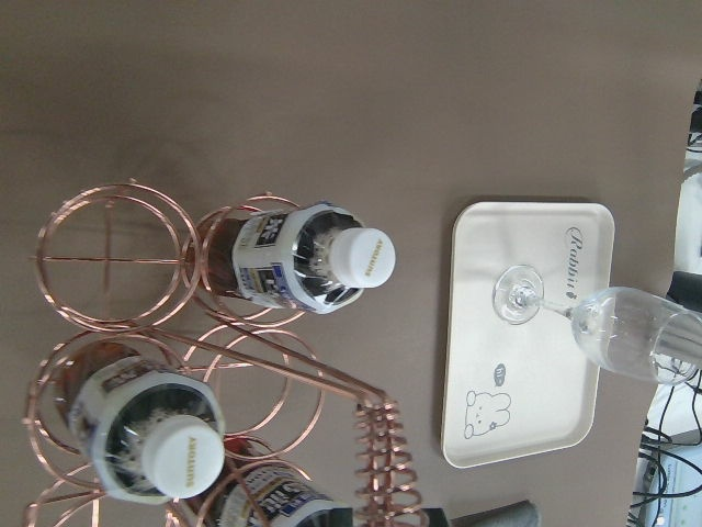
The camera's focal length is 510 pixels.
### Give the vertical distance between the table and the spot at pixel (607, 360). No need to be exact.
It's 6 inches up.

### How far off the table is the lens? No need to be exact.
The camera is at 18 inches.

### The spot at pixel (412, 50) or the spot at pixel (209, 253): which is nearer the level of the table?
The spot at pixel (412, 50) is lower.

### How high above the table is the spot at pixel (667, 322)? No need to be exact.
Its height is 7 inches.

